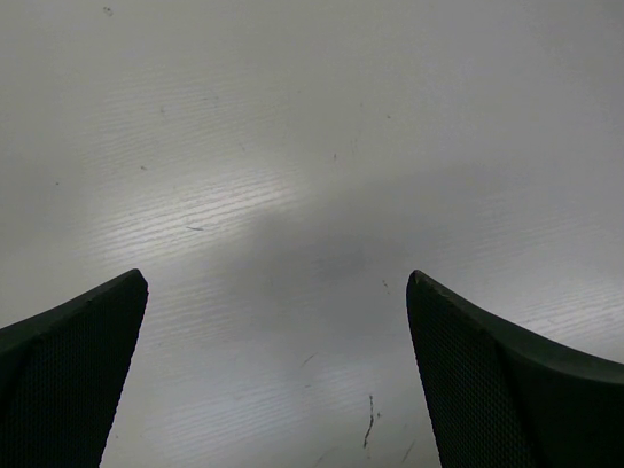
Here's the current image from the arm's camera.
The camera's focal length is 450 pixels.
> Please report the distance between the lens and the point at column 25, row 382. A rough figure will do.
3 inches
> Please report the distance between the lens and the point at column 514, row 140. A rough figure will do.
14 inches
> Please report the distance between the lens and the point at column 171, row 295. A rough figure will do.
13 inches
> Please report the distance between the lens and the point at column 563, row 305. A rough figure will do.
14 inches
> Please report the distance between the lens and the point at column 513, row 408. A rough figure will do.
3 inches
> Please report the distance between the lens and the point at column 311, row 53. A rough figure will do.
13 inches
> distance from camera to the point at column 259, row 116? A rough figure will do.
13 inches
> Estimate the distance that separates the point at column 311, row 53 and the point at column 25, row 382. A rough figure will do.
12 inches
